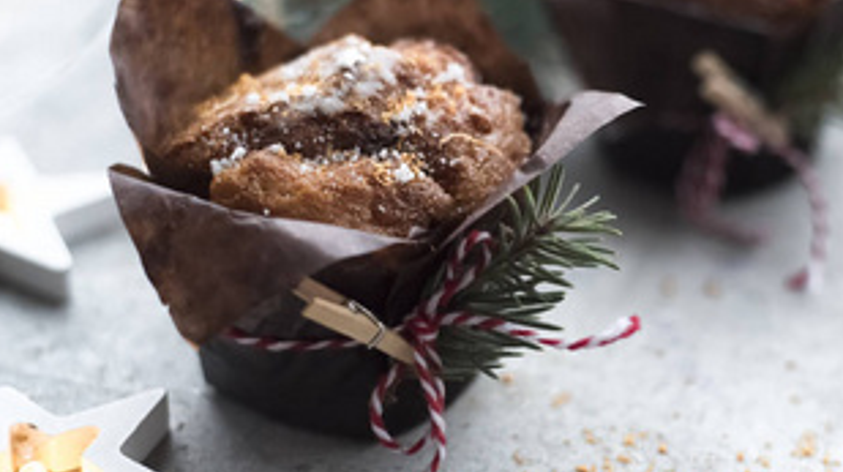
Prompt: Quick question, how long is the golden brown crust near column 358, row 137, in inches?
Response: 2.7 in

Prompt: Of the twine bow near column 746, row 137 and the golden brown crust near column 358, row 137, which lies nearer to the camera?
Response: The golden brown crust

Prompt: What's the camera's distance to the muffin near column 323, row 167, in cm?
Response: 36.9 cm

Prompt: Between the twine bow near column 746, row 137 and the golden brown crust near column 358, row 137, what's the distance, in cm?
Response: 11.4 cm

